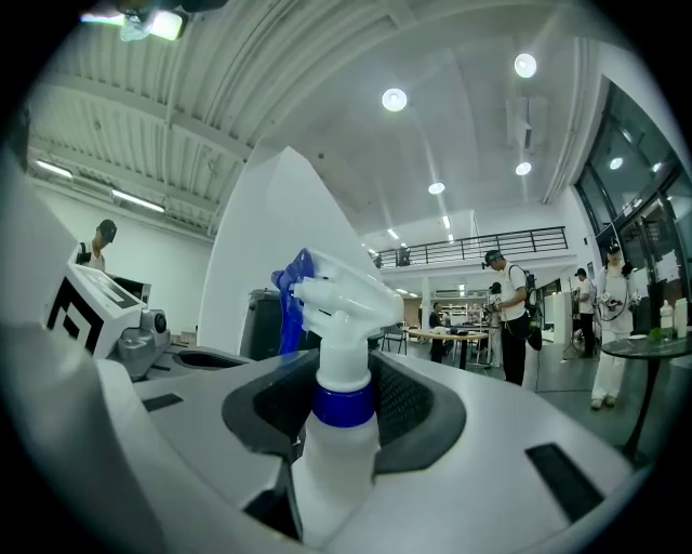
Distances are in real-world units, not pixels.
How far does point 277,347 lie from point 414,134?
5481mm

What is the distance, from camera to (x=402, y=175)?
494.2 centimetres

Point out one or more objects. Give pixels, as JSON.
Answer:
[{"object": "white spray bottle", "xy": [337, 314]}]

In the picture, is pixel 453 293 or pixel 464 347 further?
pixel 453 293

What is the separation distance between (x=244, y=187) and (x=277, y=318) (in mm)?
1090

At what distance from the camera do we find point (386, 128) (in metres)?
3.382

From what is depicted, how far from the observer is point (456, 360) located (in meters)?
2.770

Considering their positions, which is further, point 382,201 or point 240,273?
point 382,201

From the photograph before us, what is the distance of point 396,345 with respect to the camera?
374.3 cm

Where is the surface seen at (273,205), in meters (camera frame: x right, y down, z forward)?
(-0.951, -0.874, 1.912)

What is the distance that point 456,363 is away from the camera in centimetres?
266.8

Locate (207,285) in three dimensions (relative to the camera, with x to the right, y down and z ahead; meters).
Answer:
(-0.853, 0.075, 0.816)

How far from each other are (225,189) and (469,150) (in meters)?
6.152

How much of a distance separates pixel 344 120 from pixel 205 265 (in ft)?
16.830

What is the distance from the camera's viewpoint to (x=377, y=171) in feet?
16.170

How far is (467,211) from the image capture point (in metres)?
5.273

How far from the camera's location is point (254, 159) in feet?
3.524

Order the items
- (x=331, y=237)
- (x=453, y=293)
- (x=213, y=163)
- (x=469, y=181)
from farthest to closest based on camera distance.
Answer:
(x=453, y=293), (x=469, y=181), (x=331, y=237), (x=213, y=163)
